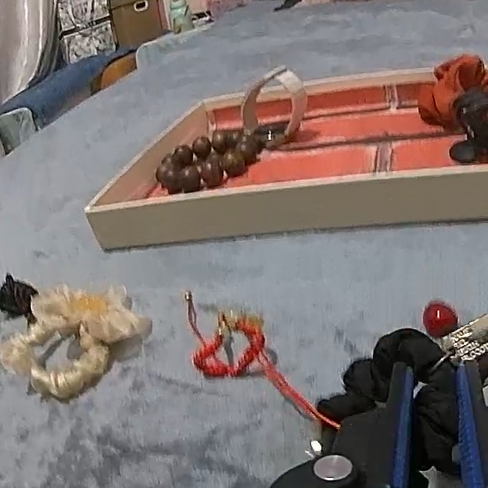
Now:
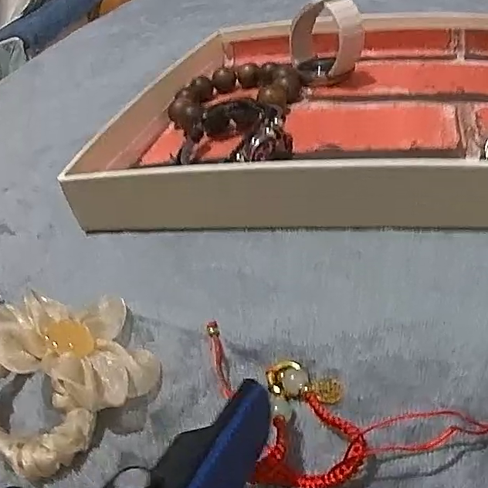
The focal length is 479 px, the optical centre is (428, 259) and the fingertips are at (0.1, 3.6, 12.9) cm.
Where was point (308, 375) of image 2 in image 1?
[242, 314]
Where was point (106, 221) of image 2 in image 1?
[120, 241]
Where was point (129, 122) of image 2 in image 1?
[133, 175]
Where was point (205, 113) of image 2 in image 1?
[185, 174]
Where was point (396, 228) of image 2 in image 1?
[319, 230]
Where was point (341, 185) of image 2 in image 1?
[279, 201]
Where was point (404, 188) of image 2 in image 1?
[322, 199]
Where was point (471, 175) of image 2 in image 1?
[368, 185]
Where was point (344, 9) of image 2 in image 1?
[289, 79]
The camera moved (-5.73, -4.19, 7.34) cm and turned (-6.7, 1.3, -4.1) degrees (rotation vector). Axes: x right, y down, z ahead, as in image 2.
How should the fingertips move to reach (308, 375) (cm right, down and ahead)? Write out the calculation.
Same point in image 1: (242, 314)
Lens distortion: large, but it has little effect on this depth
Without the rotation = (242, 314) rotated by (6.7, -1.3, 4.1) degrees = (229, 244)
Parallax in y = 244 − 375 = -131 px
Pixels from centre = 244 − 259 = -15 px
Depth = (focal length × move down − pixels from centre × move ahead) / parallax = (479 × (-4.19) − (-15) × 7.34) / (-131) = (-2007.01 − (-110.1)) / (-131) = -1896.91 / (-131) = 14.5 cm
Right of the camera ≈ -3.8 cm
Down from the camera ≈ 3.7 cm
From the fingertips = (right, down, depth) − fingertips = (-3.8, 3.7, 14.5) − (0.1, 3.6, 12.9) = (-3.9, 0.1, 1.6) cm
Is that point where the fingertips would close? no
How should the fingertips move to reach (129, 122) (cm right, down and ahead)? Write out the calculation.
Same point in image 1: (133, 175)
Lens distortion: too large to triangulate
Estimated depth ≈ 24.3 cm
Right of the camera ≈ -18.4 cm
Down from the camera ≈ -8.4 cm
From the fingertips = (right, down, depth) − fingertips = (-18.4, -8.4, 24.3) − (0.1, 3.6, 12.9) = (-18.5, -12.0, 11.4) cm
Is that point where the fingertips would close? no
